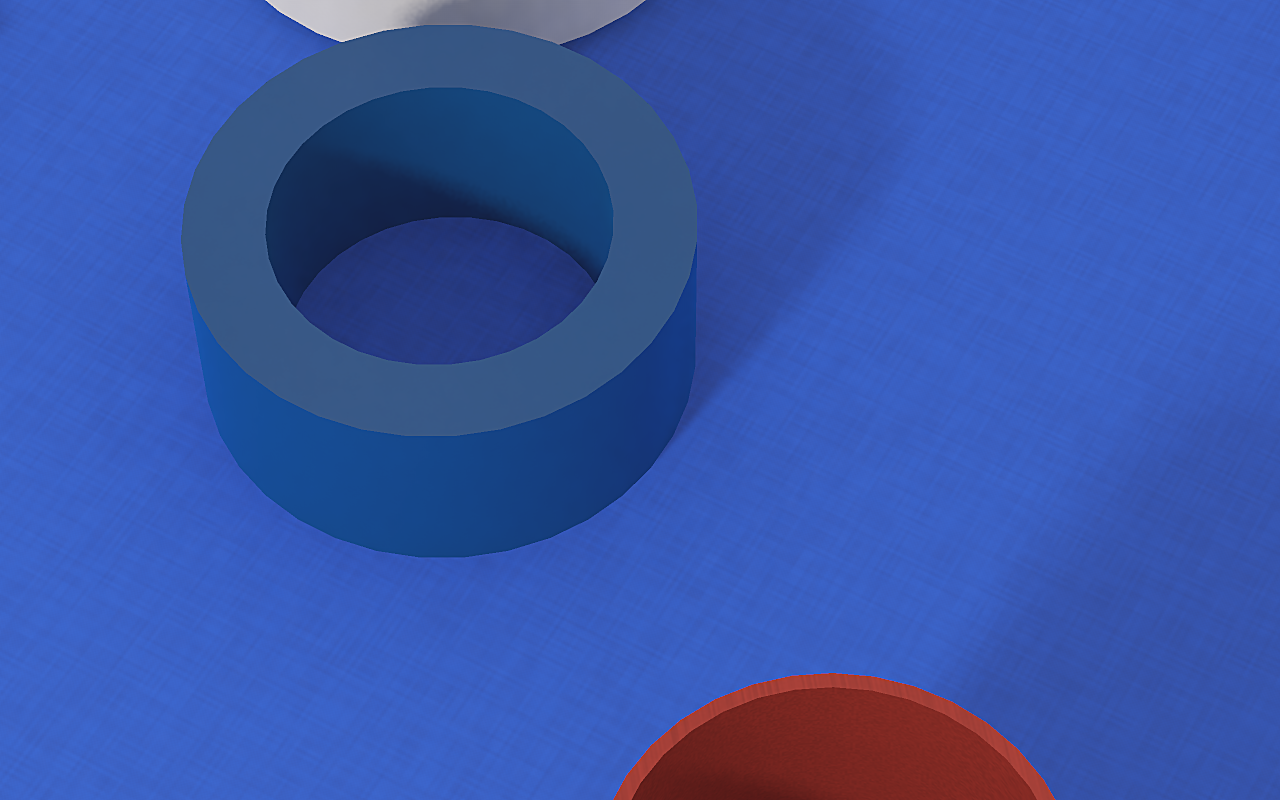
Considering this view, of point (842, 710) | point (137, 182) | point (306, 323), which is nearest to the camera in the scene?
point (842, 710)

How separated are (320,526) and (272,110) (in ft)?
0.307

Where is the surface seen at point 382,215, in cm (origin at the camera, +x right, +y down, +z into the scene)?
(-6.0, -4.3, 85.1)

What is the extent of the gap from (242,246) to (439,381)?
0.057 metres

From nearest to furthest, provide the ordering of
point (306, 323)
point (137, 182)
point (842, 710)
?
point (842, 710) < point (306, 323) < point (137, 182)

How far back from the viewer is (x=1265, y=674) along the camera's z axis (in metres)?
0.787

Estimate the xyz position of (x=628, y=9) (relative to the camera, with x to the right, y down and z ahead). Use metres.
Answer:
(-0.003, -0.095, 0.886)

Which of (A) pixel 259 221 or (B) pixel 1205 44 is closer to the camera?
(A) pixel 259 221

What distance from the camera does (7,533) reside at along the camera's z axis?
0.808 meters

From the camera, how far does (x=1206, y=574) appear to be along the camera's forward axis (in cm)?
80.1

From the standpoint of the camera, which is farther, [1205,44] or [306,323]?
[1205,44]

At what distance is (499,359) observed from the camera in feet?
2.545

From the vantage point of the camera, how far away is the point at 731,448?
2.691 feet

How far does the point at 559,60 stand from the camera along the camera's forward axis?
82.2 cm

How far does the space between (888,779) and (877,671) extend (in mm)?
101

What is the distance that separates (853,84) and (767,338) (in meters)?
0.078

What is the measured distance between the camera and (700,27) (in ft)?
2.920

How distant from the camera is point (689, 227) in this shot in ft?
2.609

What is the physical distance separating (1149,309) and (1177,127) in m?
0.055

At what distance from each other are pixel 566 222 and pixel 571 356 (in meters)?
0.072

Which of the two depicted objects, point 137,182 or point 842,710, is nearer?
point 842,710

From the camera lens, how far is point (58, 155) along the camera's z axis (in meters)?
0.868

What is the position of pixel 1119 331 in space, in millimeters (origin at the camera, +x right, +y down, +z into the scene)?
(110, -16, 838)
